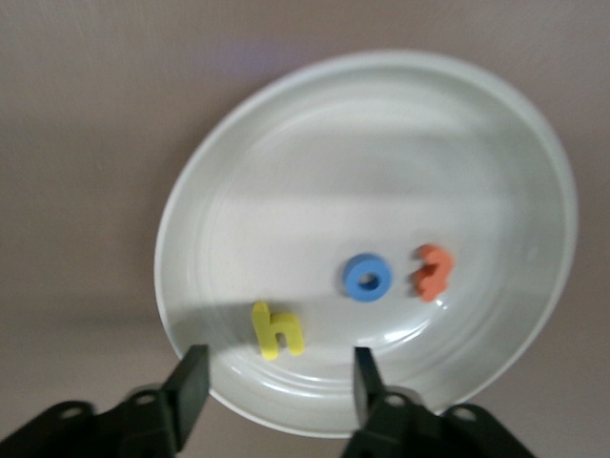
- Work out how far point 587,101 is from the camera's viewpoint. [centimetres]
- Roughly 17.8 cm
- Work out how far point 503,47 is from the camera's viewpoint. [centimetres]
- Roughly 16.4 cm
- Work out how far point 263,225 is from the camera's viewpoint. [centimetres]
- Roughly 17.9 cm
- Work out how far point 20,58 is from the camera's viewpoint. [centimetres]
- Roughly 14.5 cm
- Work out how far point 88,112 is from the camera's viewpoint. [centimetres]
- Roughly 15.5 cm
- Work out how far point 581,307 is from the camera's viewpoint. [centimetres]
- Roughly 22.7 cm
